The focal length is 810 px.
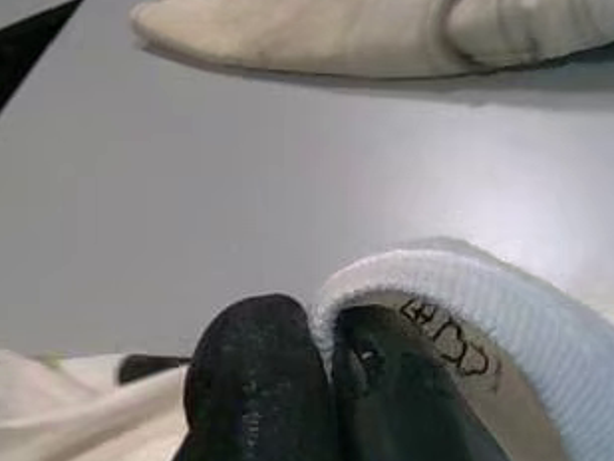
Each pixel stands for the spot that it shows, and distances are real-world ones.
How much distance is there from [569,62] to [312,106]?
147 mm

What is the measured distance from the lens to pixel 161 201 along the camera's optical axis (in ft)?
1.598

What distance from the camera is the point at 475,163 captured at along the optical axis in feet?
1.239

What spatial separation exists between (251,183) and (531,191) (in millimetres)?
164

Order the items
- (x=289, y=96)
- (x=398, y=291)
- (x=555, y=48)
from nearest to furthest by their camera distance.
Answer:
(x=398, y=291) → (x=555, y=48) → (x=289, y=96)

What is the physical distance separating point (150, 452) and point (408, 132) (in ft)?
0.694

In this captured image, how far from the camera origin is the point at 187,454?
6.8cm

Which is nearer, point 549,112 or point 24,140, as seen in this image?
point 549,112

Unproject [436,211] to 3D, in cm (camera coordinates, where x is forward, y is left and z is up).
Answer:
(36.9, -5.8, 0.8)

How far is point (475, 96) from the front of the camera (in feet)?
1.341

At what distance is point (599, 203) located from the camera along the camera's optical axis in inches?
12.95

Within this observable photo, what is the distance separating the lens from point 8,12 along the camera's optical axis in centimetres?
89.7

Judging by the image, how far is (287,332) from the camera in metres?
0.081

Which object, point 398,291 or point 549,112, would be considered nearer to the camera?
point 398,291

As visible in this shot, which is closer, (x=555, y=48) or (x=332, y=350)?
(x=332, y=350)

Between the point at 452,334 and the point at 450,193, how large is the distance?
0.960 feet

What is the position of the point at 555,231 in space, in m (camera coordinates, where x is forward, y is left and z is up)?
(0.330, -0.100, -0.001)

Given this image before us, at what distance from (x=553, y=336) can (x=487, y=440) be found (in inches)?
0.59

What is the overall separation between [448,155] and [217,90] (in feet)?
0.687

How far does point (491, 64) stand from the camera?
0.405m

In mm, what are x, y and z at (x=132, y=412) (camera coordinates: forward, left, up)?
(307, 69, -72)

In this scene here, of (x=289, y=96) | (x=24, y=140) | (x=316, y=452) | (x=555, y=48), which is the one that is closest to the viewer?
(x=316, y=452)

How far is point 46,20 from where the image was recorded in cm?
84.0
